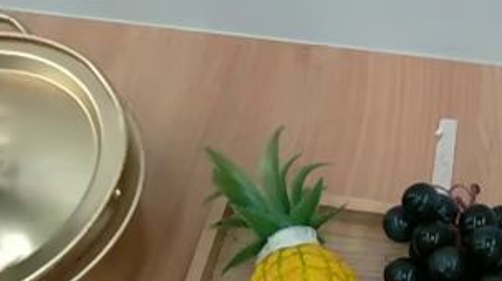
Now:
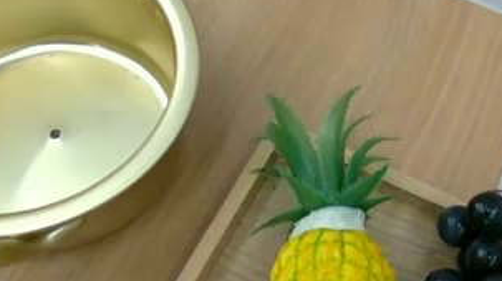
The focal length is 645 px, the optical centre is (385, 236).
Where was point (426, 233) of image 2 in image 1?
[379, 243]
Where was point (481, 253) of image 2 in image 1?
[425, 237]
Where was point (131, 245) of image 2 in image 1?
out of view
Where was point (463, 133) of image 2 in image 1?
[389, 155]
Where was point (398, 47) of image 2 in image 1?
[315, 101]
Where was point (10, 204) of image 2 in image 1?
out of view
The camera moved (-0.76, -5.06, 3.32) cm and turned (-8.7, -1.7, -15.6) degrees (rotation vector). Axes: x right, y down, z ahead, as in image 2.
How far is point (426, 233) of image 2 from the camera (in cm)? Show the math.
Match in image 1: (379, 243)
Lens distortion: small
With the camera's turn undone = (379, 243) rotated by (8.7, 1.7, 15.6) degrees = (410, 146)
Disparity in y = 146 − 233 = -87 px
Pixels from centre = 146 − 236 = -90 px
Depth = (focal length × move down − pixels from centre × move ahead) ÷ disparity = (645 × (-5.06) − (-90) × 3.32) ÷ (-87) = (-3263.7 − (-298.8)) ÷ (-87) = -2964.9 ÷ (-87) = 34.1 cm
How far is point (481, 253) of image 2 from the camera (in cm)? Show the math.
Match in image 1: (425, 237)
Lens distortion: small
With the camera's turn undone = (425, 237) rotated by (8.7, 1.7, 15.6) degrees = (456, 153)
Disparity in y = 153 − 253 = -100 px
Pixels from centre = 153 − 236 = -83 px
Depth = (focal length × move down − pixels from centre × move ahead) ÷ disparity = (645 × (-5.06) − (-83) × 3.32) ÷ (-100) = (-3263.7 − (-275.56)) ÷ (-100) = -2988.14 ÷ (-100) = 29.9 cm
